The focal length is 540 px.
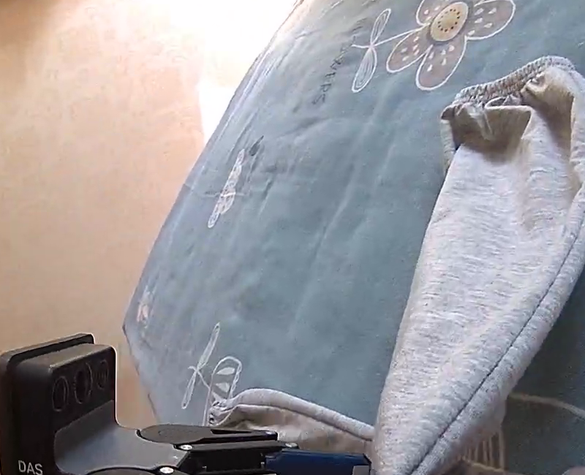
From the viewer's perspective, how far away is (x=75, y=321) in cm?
164.5

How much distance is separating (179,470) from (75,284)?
1.52 meters

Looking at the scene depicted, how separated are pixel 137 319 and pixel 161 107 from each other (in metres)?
0.89

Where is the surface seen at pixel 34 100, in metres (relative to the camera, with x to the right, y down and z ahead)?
(-0.813, -0.459, 1.533)

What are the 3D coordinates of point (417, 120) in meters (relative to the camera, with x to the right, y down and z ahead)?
(0.106, -0.105, 0.464)

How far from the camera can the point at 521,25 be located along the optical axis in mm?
399

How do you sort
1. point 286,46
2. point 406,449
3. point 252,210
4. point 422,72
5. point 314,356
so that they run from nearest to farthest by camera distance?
point 406,449, point 314,356, point 422,72, point 252,210, point 286,46

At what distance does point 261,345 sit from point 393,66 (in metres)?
0.32

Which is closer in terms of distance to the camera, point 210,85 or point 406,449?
point 406,449

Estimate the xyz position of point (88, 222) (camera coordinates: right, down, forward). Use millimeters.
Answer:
(-649, -70, 1644)

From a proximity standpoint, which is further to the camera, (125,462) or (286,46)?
(286,46)

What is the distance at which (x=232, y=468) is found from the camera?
0.29m

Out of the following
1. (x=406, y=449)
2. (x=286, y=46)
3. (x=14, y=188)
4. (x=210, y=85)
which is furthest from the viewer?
(x=210, y=85)

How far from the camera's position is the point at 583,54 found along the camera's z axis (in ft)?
1.06

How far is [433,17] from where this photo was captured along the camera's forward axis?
539 millimetres

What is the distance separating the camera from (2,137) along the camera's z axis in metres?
1.50

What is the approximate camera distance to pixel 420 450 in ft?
0.44

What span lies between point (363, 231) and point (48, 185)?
141.1 centimetres

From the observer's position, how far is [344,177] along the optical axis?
1.740 feet

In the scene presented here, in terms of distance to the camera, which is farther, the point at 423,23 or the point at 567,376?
the point at 423,23

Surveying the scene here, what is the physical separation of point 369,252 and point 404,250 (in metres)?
0.05

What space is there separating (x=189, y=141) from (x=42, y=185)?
0.49 metres

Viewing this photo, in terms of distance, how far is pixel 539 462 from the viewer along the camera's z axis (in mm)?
222
